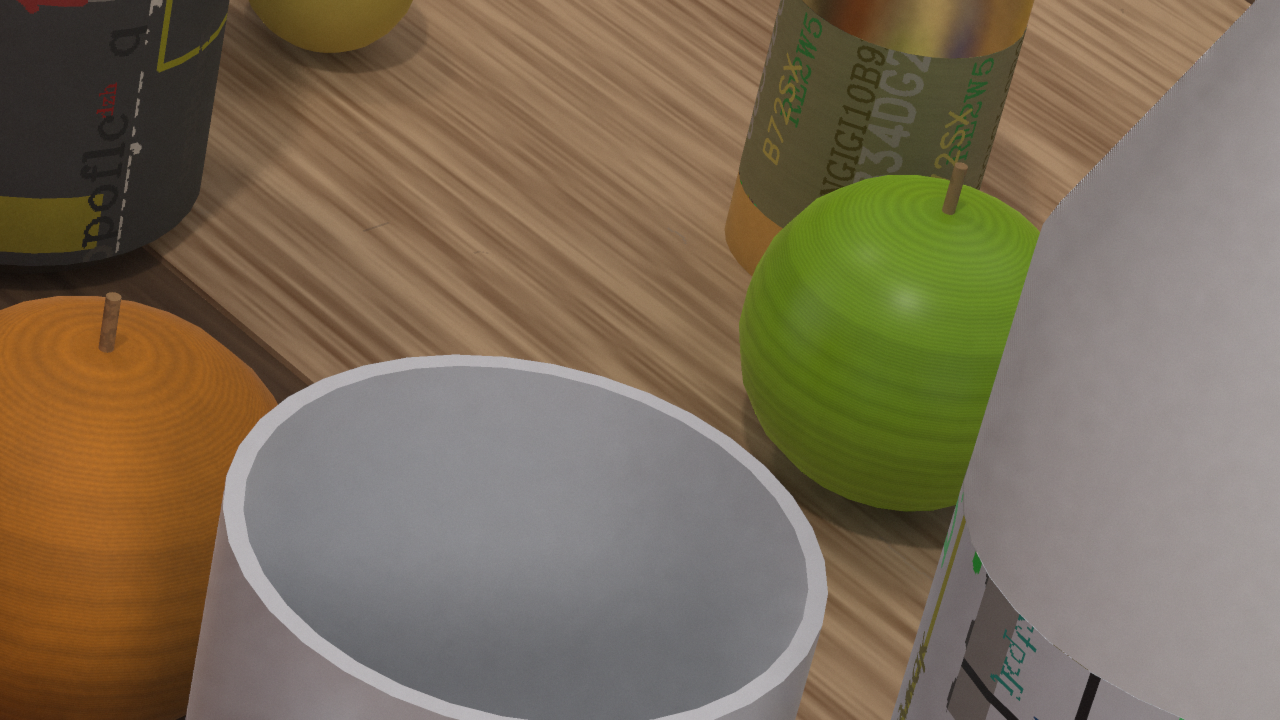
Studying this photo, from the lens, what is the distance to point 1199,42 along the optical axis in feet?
3.029

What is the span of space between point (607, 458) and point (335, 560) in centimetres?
4.7

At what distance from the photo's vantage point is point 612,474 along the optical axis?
23.90 inches

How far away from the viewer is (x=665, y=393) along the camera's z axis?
75.6 centimetres

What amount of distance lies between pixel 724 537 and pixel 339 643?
69mm

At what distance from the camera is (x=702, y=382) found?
762 mm

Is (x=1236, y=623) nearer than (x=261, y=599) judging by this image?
Yes

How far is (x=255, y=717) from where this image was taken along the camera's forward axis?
54.8 cm

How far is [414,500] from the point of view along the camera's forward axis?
2.002ft

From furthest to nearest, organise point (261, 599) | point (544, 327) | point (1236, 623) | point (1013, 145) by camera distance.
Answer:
point (1013, 145) > point (544, 327) > point (261, 599) > point (1236, 623)

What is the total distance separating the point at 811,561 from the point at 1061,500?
11.8 cm

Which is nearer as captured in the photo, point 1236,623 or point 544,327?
point 1236,623

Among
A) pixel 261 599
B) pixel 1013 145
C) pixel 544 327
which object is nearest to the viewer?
pixel 261 599

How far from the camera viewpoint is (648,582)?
2.012ft

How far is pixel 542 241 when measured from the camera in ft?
2.602

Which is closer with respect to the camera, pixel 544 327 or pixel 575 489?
pixel 575 489

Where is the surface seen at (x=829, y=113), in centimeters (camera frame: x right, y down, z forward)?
(3.8, -5.0, 76.9)

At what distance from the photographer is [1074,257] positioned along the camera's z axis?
1.502ft

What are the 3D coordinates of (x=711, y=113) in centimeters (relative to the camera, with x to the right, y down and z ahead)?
(1.6, -5.5, 85.0)

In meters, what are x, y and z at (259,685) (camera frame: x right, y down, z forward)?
(-0.054, 0.047, 0.545)

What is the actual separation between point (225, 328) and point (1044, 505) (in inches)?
12.45

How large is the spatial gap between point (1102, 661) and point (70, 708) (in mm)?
213

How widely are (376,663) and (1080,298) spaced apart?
20.8 cm
